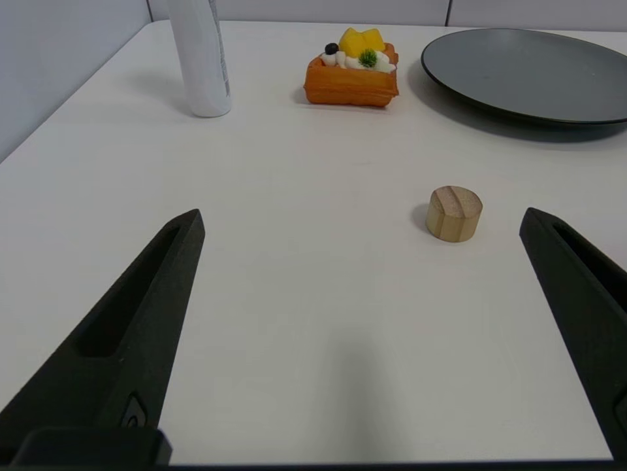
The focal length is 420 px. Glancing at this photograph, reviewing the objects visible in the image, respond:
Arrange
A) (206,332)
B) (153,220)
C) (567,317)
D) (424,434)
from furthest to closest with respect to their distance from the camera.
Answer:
(153,220) → (206,332) → (424,434) → (567,317)

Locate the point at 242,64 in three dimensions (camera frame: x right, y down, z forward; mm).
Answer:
(-78, -190, 475)

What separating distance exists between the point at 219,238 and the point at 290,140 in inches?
4.88

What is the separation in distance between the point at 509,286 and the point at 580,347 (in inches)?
6.01

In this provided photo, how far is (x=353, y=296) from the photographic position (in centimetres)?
22.9

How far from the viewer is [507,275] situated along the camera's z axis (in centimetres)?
23.8

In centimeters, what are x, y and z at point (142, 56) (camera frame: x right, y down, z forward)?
(-19.3, -20.2, 48.8)

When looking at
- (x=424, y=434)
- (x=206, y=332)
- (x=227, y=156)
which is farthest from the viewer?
(x=227, y=156)

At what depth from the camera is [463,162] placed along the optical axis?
32.5cm

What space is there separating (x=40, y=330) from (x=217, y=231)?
0.106m

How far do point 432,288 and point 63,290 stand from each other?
0.666 feet

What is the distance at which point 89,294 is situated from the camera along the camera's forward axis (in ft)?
0.768

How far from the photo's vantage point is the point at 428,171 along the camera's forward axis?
317 millimetres

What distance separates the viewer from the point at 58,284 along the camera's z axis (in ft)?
0.785

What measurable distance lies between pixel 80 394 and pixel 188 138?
0.315 metres

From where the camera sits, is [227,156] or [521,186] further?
[227,156]

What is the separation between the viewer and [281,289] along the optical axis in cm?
23.4

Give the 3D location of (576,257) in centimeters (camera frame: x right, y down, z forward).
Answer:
(6.1, 0.5, 9.4)

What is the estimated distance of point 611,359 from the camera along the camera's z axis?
0.078 m

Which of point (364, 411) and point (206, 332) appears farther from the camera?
point (206, 332)

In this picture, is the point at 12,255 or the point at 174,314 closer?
the point at 174,314

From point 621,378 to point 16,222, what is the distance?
323 millimetres

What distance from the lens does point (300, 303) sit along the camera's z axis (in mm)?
226
